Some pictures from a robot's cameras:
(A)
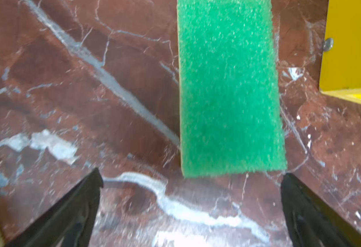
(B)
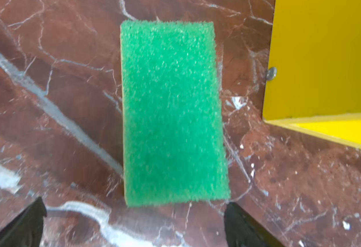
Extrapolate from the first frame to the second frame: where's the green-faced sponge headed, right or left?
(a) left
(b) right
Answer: a
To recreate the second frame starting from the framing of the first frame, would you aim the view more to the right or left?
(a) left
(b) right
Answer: b
